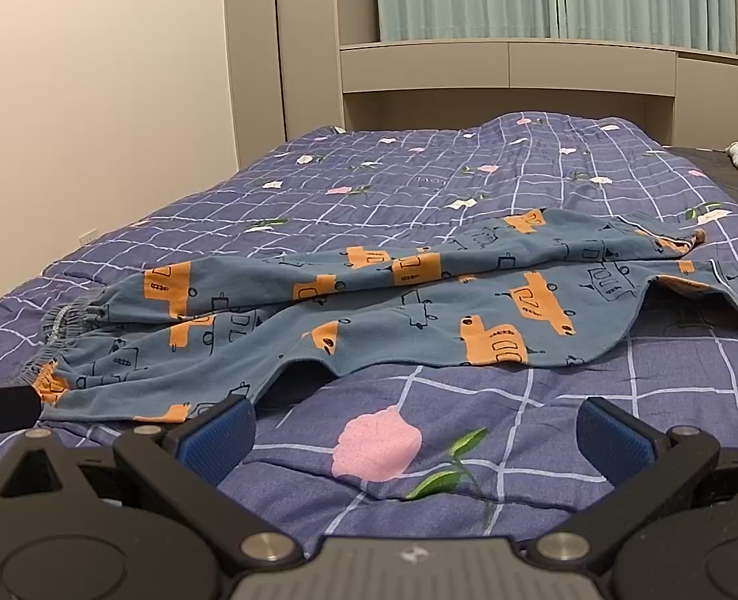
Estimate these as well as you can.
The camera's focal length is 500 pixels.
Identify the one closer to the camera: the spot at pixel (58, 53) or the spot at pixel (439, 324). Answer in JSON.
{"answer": "spot at pixel (439, 324)"}
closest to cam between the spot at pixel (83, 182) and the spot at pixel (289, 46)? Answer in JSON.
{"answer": "spot at pixel (83, 182)"}
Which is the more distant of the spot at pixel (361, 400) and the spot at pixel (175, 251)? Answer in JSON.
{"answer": "spot at pixel (175, 251)"}
